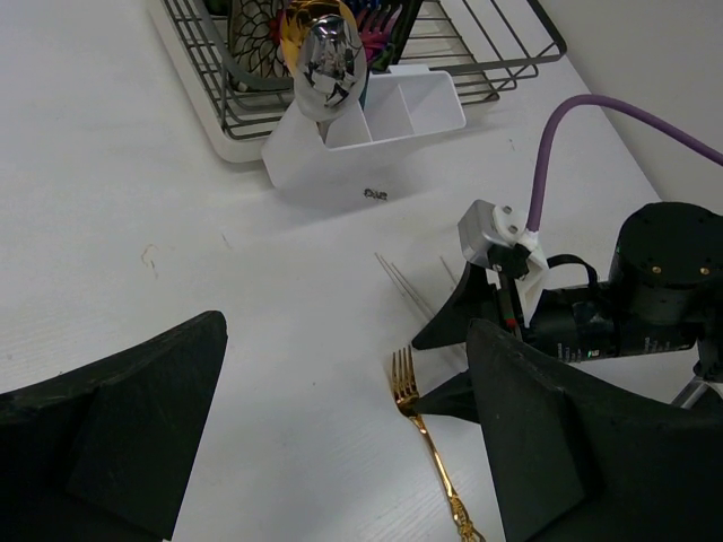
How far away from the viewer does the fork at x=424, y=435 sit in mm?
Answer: 405 mm
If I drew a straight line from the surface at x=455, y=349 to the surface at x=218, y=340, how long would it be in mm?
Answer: 348 mm
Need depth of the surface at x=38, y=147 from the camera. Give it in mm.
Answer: 353 mm
